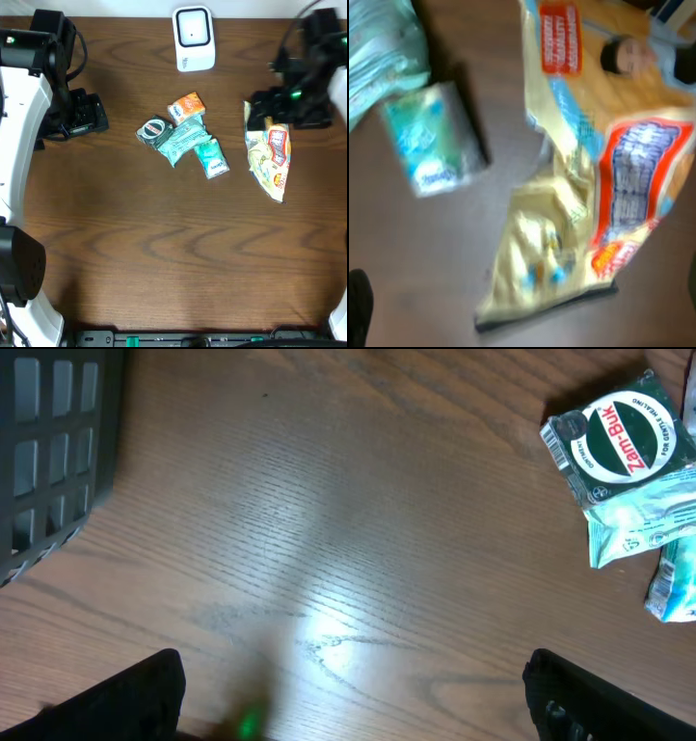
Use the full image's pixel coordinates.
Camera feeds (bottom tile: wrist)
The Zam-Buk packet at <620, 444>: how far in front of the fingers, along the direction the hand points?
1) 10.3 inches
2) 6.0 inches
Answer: 2
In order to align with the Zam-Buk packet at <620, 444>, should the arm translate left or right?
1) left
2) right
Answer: 2
